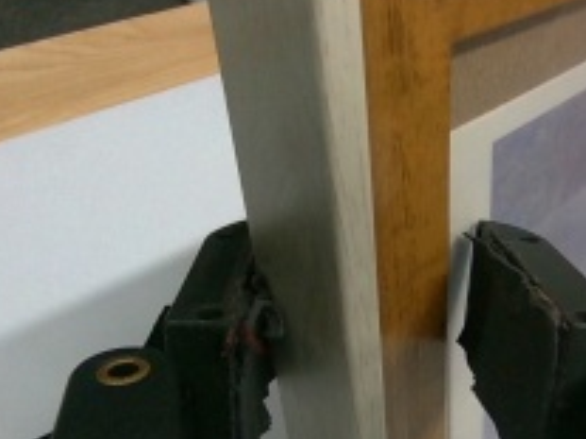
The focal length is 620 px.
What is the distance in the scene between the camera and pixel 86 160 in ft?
0.95

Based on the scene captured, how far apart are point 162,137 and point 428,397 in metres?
0.24

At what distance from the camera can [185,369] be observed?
7.4cm

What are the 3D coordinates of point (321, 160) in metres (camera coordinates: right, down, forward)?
(0.003, -0.007, 0.074)

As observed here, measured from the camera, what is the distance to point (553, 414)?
7.0 centimetres

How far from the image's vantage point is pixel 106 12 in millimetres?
1519

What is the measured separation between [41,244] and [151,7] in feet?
4.73

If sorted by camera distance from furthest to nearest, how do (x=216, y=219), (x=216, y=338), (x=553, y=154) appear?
(x=216, y=219) → (x=553, y=154) → (x=216, y=338)

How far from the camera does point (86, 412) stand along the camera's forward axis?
0.06 m

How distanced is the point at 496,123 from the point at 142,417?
70 millimetres

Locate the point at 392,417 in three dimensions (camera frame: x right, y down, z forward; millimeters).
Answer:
(15, 30, 92)

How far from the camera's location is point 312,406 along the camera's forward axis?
0.314 feet

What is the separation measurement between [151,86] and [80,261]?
0.15m

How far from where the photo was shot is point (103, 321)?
231 mm

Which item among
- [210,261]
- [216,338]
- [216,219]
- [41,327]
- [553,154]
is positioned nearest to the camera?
[216,338]

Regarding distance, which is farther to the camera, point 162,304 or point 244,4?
point 162,304

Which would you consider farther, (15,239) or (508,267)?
(15,239)

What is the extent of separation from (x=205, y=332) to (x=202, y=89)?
0.28m

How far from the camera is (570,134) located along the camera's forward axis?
120 millimetres

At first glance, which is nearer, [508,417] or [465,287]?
[508,417]

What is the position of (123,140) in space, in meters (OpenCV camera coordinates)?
(-0.081, -0.038, 0.301)

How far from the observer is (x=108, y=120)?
309 mm

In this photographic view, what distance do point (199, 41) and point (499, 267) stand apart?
0.35 metres
